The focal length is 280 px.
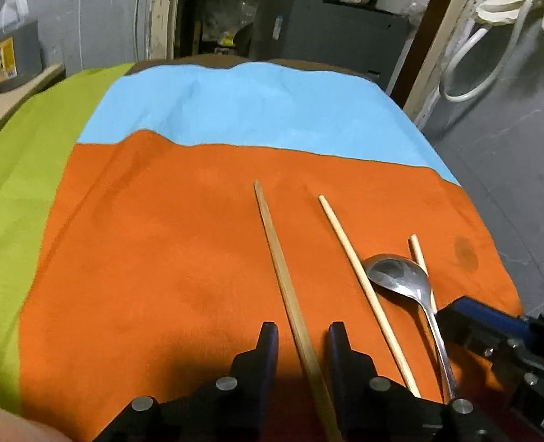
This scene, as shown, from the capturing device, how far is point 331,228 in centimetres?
16.8

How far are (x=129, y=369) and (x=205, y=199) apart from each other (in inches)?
4.11

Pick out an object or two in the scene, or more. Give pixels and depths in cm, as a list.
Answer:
- long flat wooden chopstick (282, 271): 14.2 cm

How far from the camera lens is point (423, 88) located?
2.167ft

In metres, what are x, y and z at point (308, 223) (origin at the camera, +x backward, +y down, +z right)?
(-0.167, 0.002, 0.022)

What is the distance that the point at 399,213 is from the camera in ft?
0.611

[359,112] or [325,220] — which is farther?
[359,112]

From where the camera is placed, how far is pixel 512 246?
516 mm

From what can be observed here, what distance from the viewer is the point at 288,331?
12.2 centimetres

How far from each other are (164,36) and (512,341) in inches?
27.27

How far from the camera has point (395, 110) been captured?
11.62 inches

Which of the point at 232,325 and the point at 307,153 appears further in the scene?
the point at 307,153

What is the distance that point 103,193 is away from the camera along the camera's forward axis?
0.152 metres

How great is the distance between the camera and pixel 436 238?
7.00 inches

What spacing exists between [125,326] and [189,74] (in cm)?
25.8

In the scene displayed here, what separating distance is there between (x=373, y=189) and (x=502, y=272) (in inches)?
5.07

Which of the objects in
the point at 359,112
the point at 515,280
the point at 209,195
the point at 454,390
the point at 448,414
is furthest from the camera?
the point at 515,280

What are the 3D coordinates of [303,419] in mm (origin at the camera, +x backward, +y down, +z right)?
(-96, 83, 12)
